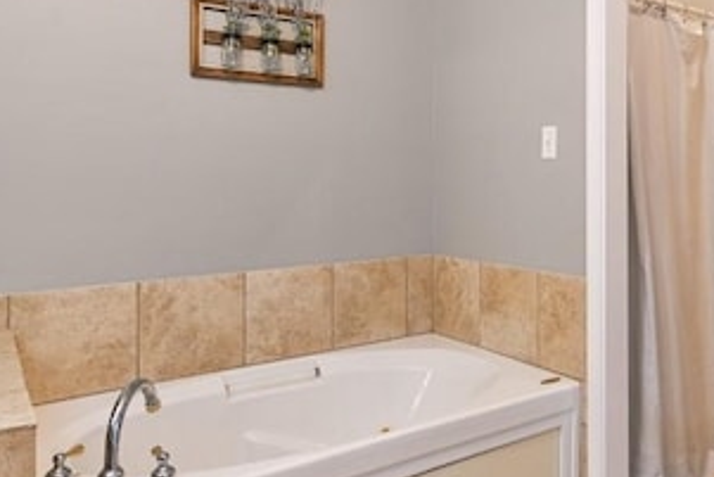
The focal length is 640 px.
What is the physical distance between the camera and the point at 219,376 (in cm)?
234

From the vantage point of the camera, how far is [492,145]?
2384mm

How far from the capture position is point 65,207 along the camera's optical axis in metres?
2.18

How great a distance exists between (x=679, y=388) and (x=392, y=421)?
103 centimetres

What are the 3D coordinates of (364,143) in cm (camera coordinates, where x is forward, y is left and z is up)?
(259, -5, 38)

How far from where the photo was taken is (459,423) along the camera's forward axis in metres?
1.84

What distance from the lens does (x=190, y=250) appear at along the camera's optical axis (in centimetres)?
235

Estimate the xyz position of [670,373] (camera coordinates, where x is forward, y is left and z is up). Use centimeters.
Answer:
(214, -111, -49)

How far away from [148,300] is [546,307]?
130 cm

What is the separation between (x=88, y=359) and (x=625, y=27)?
6.40ft

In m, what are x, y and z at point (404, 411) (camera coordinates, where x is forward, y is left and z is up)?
(2.38, -0.19, -0.62)

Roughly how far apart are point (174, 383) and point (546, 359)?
1.22 metres

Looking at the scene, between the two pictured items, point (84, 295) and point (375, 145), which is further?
point (375, 145)

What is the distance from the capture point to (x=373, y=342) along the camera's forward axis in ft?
8.65

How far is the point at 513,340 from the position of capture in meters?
2.30

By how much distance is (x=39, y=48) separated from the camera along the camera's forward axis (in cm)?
211

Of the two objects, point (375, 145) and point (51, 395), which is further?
point (375, 145)

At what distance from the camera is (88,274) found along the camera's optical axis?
7.32 feet

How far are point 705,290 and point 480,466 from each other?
1.13 m

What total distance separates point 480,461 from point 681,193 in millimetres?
1191
